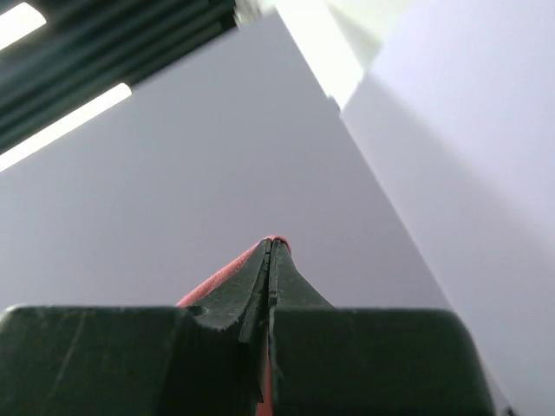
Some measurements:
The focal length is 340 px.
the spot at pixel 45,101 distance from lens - 295.8 centimeters
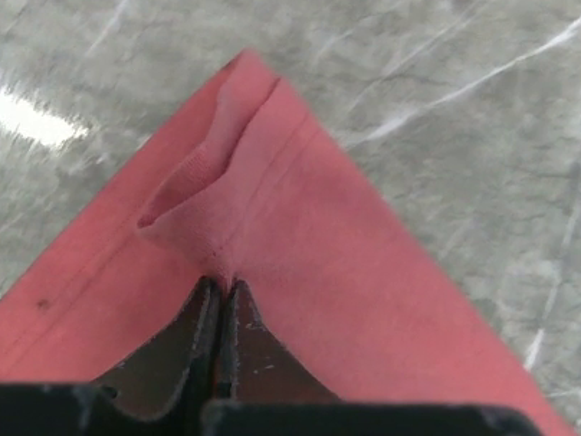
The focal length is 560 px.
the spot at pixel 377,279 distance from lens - 24.1 centimeters
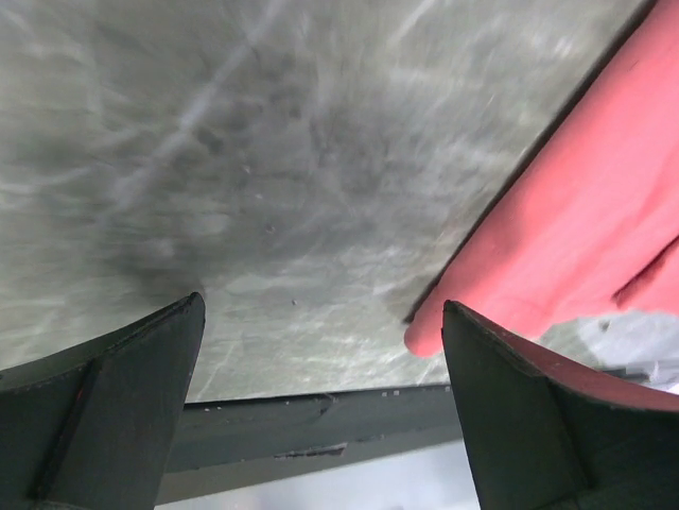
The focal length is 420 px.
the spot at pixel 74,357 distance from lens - 8.9 centimeters
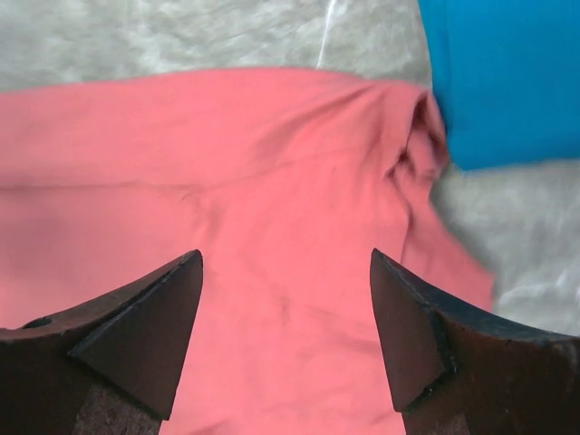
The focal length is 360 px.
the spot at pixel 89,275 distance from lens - 38.7 centimeters
